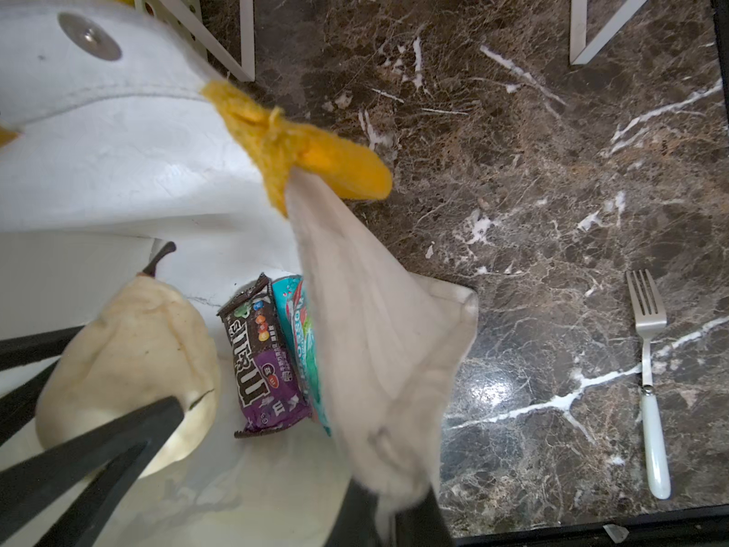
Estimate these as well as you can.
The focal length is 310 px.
- Looking at this photo, what's the depth of the white grocery bag seen at x=94, y=157?
A: 253 millimeters
B: 52 millimeters
C: 115 millimeters
- C
- distance camera the point at x=513, y=288
A: 260 millimeters
B: 502 millimeters
C: 135 millimeters
- A
- What's the depth to the point at x=335, y=103?
A: 277 millimeters
B: 130 millimeters
- A
- What's the distance to the point at x=93, y=153 from the camera position?
A: 113 millimeters
B: 62 millimeters
- A
- In the actual world, the point at x=603, y=485 is how far from the white grocery bag seen at x=94, y=157?
A: 668 millimeters
B: 1107 millimeters
C: 403 millimeters
D: 1836 millimeters
- C
- does the camera sit more than 500 millimeters from the point at x=241, y=61
A: Yes
B: No
- B
